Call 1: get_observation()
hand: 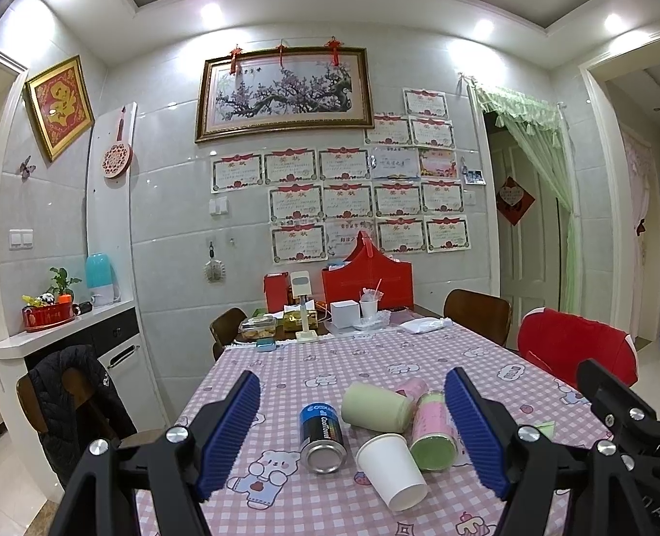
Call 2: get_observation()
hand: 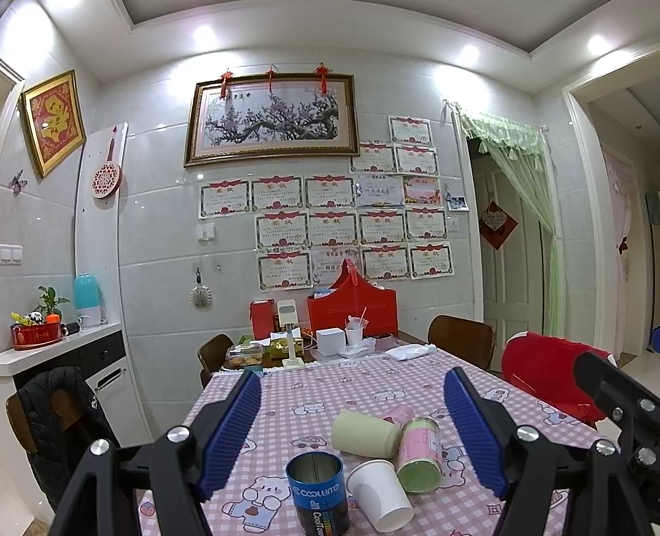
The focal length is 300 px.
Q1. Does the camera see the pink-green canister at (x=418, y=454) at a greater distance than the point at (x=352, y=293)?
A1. No

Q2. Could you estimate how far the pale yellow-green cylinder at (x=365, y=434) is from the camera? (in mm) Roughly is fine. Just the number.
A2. 435

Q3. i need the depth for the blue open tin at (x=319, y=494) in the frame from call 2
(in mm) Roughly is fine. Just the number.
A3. 252

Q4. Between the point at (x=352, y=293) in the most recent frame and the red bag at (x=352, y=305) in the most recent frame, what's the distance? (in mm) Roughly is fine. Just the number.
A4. 53

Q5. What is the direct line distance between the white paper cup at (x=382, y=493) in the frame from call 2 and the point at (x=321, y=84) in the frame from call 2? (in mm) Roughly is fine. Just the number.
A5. 1881

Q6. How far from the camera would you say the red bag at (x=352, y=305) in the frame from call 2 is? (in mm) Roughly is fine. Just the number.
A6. 1361

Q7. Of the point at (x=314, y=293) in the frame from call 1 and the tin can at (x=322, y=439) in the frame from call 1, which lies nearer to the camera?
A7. tin can at (x=322, y=439) in the frame from call 1

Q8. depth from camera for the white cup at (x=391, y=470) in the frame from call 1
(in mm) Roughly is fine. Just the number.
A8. 284

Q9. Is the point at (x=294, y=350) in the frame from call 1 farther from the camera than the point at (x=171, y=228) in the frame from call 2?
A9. No

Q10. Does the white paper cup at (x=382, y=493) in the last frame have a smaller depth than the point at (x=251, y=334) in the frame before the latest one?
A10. Yes

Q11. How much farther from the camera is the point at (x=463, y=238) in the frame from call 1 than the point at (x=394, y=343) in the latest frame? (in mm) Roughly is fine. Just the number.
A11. 432

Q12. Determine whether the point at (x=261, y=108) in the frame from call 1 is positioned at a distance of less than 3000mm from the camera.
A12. Yes

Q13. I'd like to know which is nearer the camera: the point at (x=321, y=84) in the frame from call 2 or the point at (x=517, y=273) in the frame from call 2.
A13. point at (x=321, y=84) in the frame from call 2

